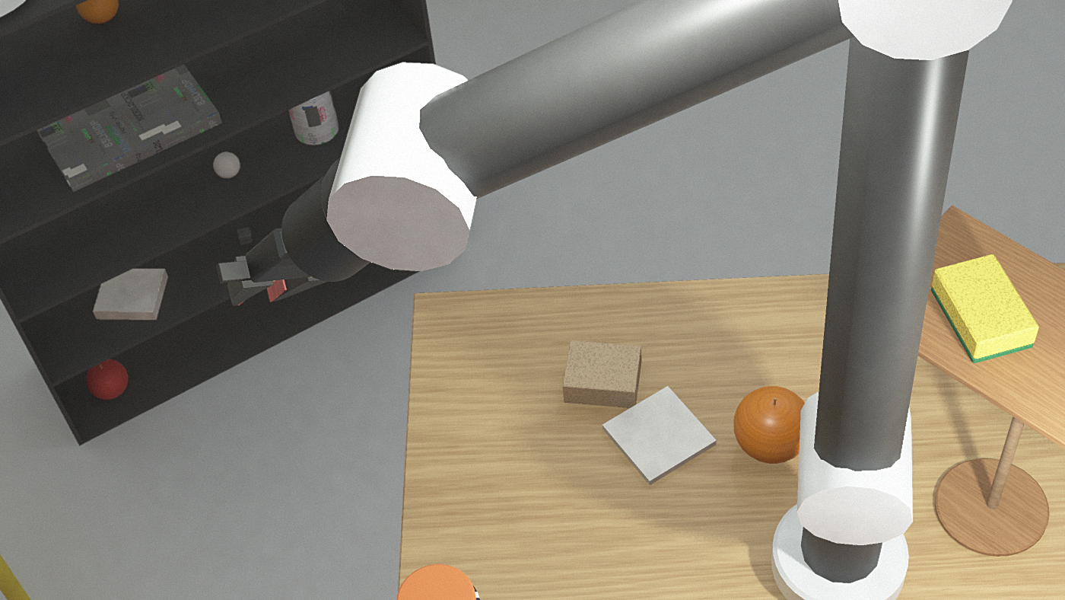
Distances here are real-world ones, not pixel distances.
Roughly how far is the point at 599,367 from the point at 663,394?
0.075 meters

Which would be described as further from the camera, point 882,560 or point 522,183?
point 522,183

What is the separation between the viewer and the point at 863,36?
3.092 feet

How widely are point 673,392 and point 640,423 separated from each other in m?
0.054

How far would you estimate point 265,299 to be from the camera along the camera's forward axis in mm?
2836

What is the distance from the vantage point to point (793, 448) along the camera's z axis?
1587 mm

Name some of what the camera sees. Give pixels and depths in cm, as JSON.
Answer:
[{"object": "box", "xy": [602, 374], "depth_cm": 167.7}]

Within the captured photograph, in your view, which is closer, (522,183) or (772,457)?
(772,457)

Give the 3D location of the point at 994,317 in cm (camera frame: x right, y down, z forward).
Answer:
(39.7, 1.5, 133.9)

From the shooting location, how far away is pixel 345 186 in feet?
3.428

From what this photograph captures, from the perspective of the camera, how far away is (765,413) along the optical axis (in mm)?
1583

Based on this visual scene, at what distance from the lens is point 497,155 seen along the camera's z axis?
3.414 ft

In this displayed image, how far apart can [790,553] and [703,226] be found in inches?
55.68

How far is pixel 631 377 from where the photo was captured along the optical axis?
1672mm

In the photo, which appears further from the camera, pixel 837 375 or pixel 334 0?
pixel 334 0

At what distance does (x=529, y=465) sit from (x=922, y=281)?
0.602m

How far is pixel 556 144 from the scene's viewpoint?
1.029 meters

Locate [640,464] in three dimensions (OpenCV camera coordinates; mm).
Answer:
(112, 172, 1630)
